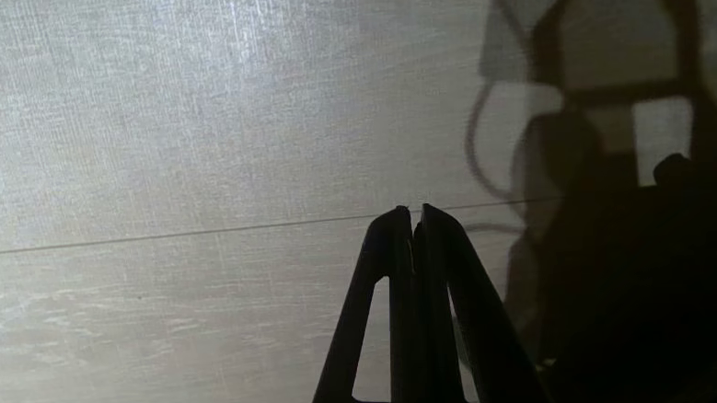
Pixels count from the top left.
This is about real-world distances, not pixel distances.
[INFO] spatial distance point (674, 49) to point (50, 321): 55 cm
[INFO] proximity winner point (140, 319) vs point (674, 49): Point (674, 49)
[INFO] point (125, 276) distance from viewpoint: 51 cm
